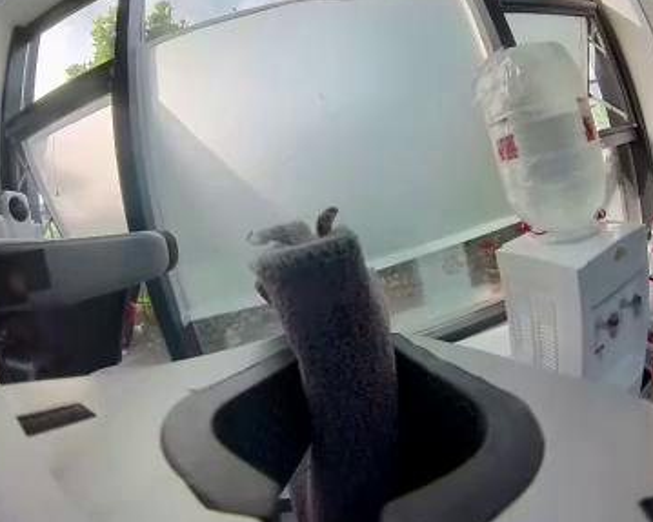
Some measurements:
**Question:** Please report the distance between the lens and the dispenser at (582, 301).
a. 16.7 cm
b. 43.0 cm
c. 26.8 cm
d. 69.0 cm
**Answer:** b. 43.0 cm

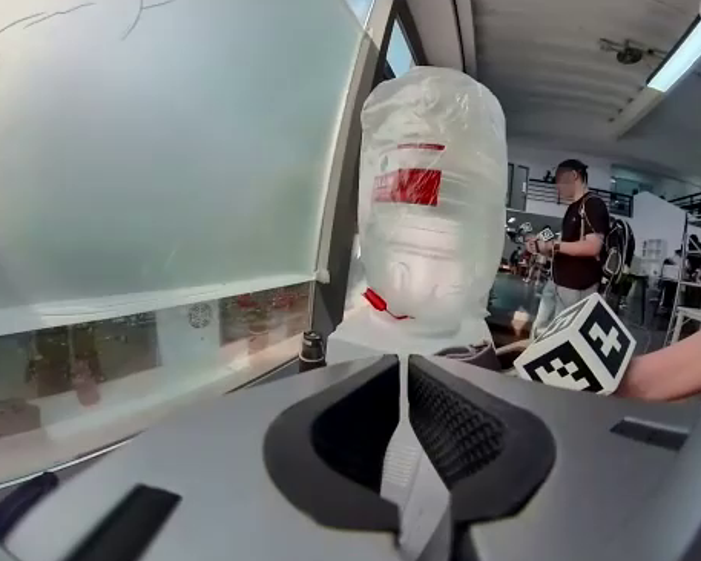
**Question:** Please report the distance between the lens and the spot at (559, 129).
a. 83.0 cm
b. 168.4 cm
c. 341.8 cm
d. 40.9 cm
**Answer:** b. 168.4 cm

